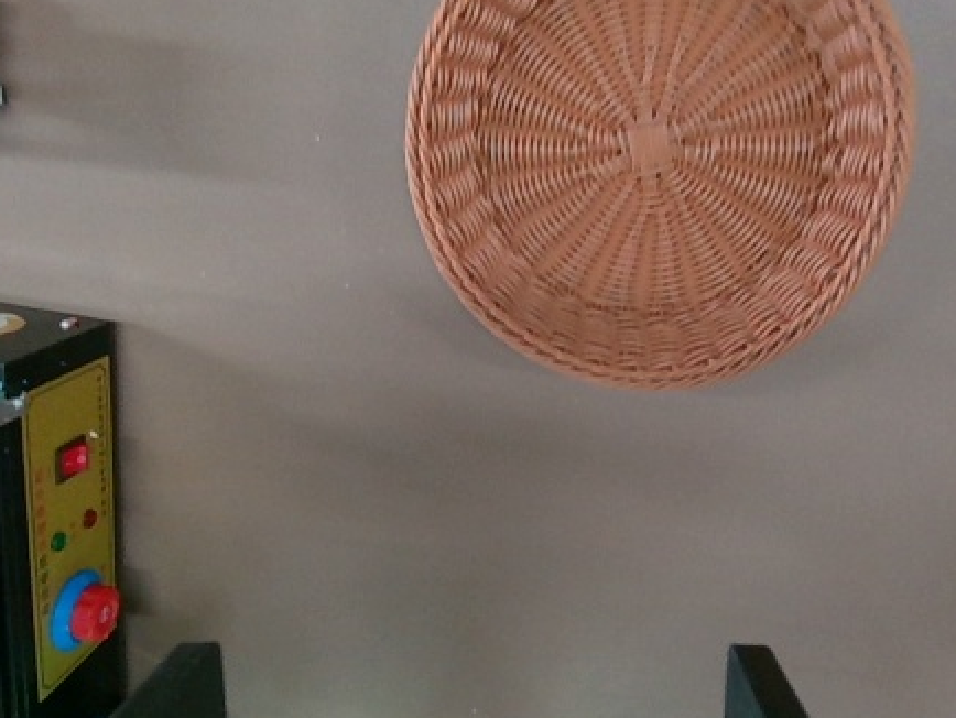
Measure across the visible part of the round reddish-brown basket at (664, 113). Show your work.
Physical size ≈ 29.0 cm
Edges: (408, 127), (913, 127)
Apparent size = 913 − 408 = 505 px
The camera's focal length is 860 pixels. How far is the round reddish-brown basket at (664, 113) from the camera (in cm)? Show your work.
Depth = focal length × physical size ÷ apparent size = 860 × 29.0 ÷ 505 = 49.4 cm
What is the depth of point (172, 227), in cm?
60.0
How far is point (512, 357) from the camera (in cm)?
60.4
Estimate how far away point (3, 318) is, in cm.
59.0
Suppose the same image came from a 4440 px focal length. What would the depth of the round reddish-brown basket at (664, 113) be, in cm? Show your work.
Depth = focal length × physical size ÷ apparent size = 4440 × 29.0 ÷ 505 = 255.0 cm
